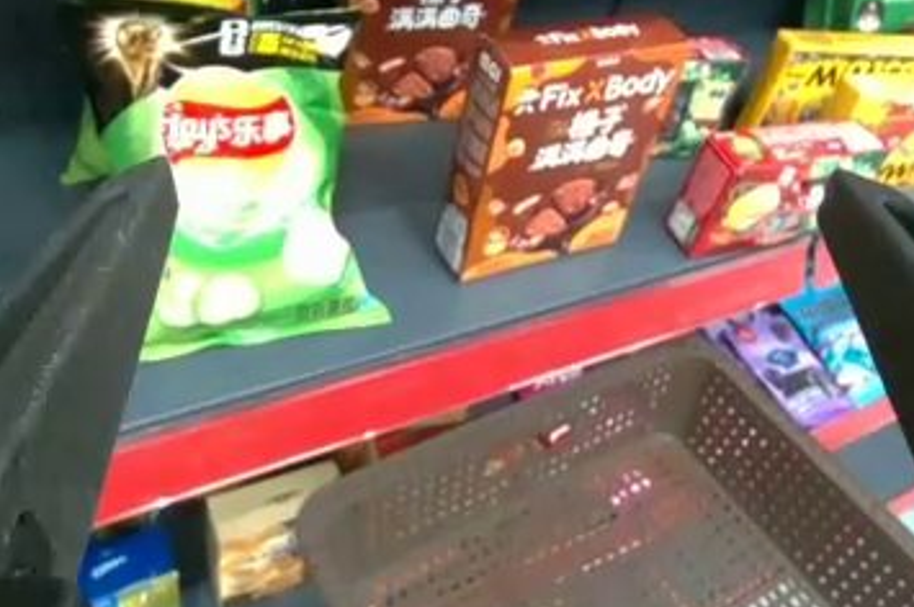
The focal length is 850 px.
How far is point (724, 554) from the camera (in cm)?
62.3
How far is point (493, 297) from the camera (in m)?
0.576
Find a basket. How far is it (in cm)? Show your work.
Location: (629, 523)
Edges: (310, 500), (871, 500)
Size in pixels = 871 − 310 = 561 px
Actual size ≈ 37.8 cm
Distance = focal length × actual size ÷ size in pixels = 850 × 37.8 ÷ 561 = 57.3 cm
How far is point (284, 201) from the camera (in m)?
0.490
